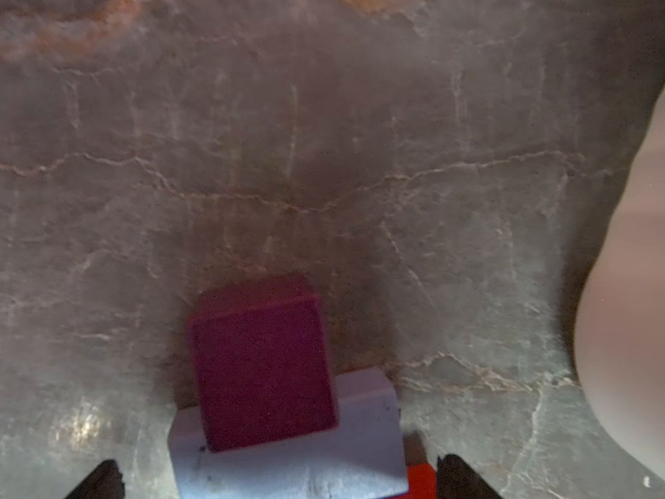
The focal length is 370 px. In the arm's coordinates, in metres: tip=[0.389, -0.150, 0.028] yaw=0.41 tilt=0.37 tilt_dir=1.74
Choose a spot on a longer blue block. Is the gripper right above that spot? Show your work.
Longer blue block: pixel (264, 485)
Where the gripper would land: (280, 473)
Error right in the picture ~ -0.005 m
Error up in the picture ~ -0.003 m
Picture right, in the arm's axes = (cos(yaw), sin(yaw)) = (cos(0.41), sin(0.41)) = (0.917, 0.399)
Picture up, in the arm's axes = (-sin(yaw), cos(yaw)) = (-0.399, 0.917)
Move = error right * picture right + error up * picture up = -0.005 * (0.917, 0.399) + (-0.003) * (-0.399, 0.917) = (-0.003, -0.005) m
New position = tip + move = (0.389, -0.150) + (-0.003, -0.005) = (0.386, -0.155) m
Length of the move = sqrt((-0.003)**2 + (-0.005)**2) = 0.006 m
Lined up (within 0.02 m)? 0.006 < 0.02, so yes
